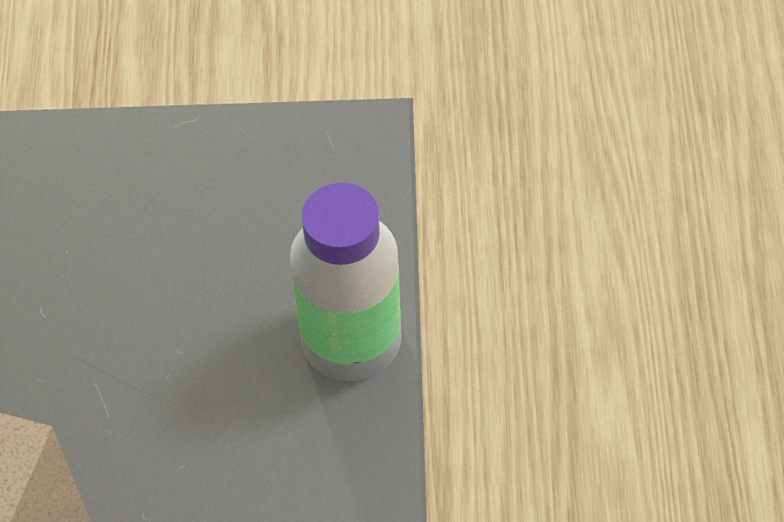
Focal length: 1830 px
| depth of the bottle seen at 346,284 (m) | 0.717 |
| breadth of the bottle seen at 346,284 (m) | 0.042 |
